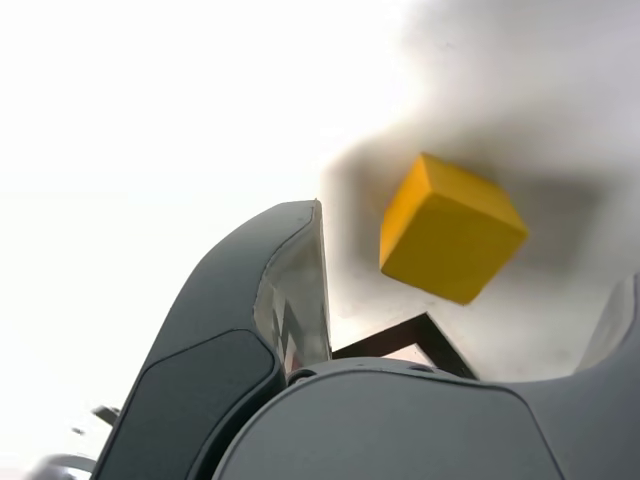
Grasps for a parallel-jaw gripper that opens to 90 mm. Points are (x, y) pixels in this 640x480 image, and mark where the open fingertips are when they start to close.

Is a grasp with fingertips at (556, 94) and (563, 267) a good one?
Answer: No

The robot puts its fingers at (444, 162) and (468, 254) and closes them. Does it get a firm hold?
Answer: No

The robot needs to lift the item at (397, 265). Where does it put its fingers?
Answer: [[392, 287], [517, 129]]

